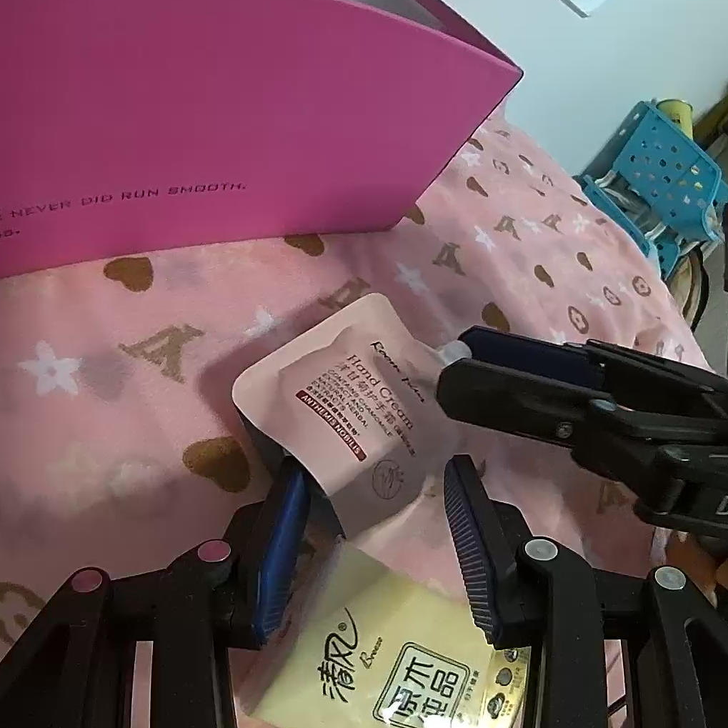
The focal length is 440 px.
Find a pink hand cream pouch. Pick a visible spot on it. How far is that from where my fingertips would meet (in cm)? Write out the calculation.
Where the fingertips would meet: at (377, 467), depth ~ 13.1 cm
Pink hand cream pouch: at (338, 399), depth ~ 13.0 cm
Forward = object depth - fingertip depth = 13.0 - 13.1 = -0.1 cm
Right of the fingertips ~ -1.1 cm
Down from the fingertips ~ -2.1 cm
Total distance = sqrt(forward**2 + right**2 + down**2) = sqrt((-0.1)**2 + (-1.1)**2 + (-2.1)**2) = 2.4 cm
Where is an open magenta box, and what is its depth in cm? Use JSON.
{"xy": [128, 124], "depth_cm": 8.9}
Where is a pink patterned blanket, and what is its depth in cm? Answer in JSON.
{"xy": [42, 424], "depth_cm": 9.3}
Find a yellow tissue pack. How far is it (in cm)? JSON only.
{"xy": [414, 674], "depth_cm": 8.2}
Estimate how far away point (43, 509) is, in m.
0.083
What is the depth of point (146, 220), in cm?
12.4
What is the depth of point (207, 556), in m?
0.075
